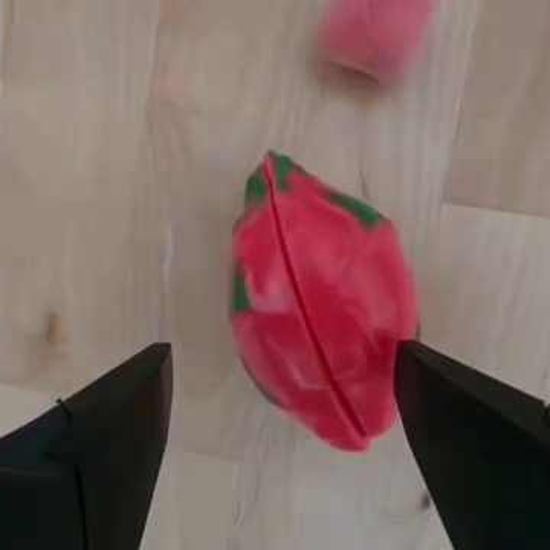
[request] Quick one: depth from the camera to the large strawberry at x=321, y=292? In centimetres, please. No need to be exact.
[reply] Around 11 centimetres.
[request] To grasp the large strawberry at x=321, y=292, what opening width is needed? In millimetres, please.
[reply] Around 44 millimetres.
